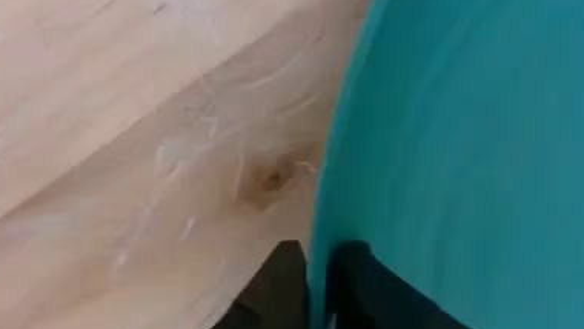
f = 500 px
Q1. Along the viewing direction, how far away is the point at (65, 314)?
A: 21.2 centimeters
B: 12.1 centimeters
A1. B

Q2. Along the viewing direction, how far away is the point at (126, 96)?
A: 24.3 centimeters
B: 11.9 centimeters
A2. B

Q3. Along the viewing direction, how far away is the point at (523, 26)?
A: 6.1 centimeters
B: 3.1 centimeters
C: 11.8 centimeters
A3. C

